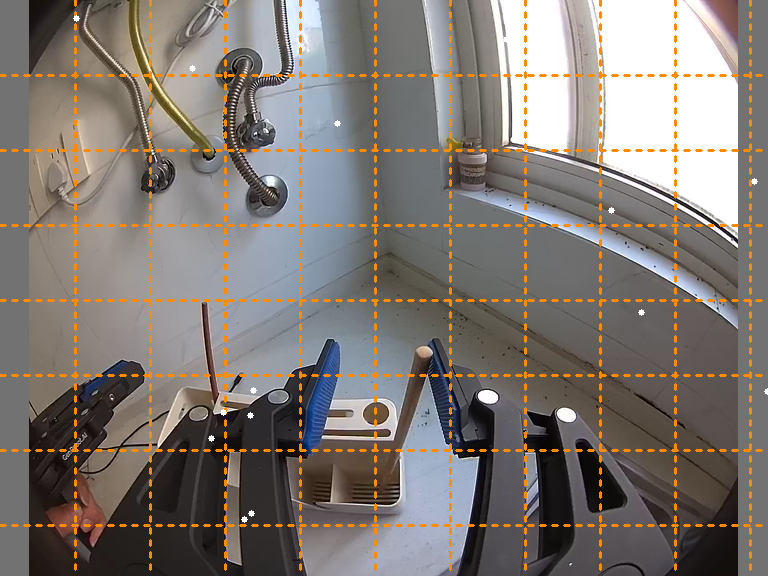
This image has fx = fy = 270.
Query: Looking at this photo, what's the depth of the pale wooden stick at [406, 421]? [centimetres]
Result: 13.5
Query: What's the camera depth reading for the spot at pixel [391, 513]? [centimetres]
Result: 18.6
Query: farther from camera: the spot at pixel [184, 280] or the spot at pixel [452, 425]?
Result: spot at pixel [184, 280]
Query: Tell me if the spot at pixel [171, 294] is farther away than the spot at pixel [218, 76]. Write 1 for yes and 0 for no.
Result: 1
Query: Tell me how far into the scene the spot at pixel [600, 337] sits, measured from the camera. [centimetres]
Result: 26.8
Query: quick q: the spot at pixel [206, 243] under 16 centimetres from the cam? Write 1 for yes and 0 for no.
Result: 0
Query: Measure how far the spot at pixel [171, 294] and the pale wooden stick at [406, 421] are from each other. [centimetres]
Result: 39.3
